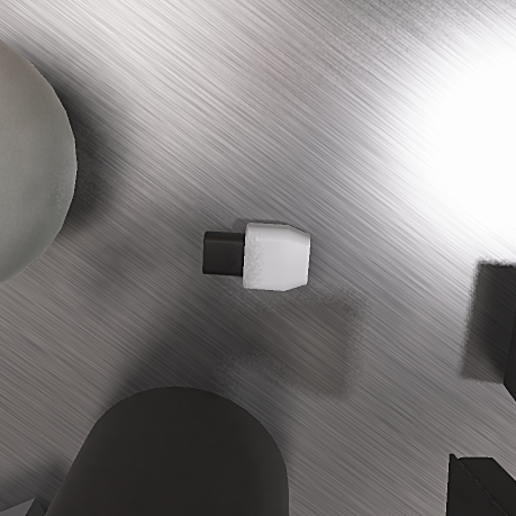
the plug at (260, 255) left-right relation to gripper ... Right.
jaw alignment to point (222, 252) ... Right: 8 millimetres, up: 45 millimetres.
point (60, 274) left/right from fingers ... Left: 40 millimetres.
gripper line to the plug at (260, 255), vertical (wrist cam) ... Up: 44 millimetres.
